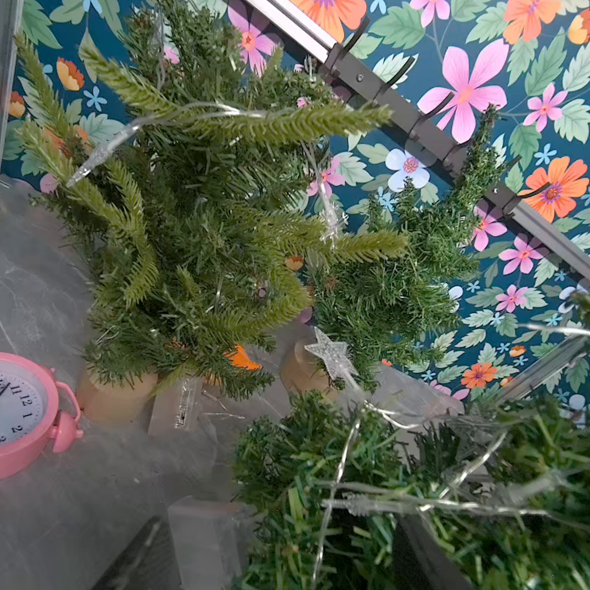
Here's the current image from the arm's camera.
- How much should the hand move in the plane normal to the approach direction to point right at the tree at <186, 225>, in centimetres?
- It's 6.8 centimetres to the left and 3.1 centimetres up.
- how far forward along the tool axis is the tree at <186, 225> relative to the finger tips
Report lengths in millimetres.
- 185 millimetres ahead.
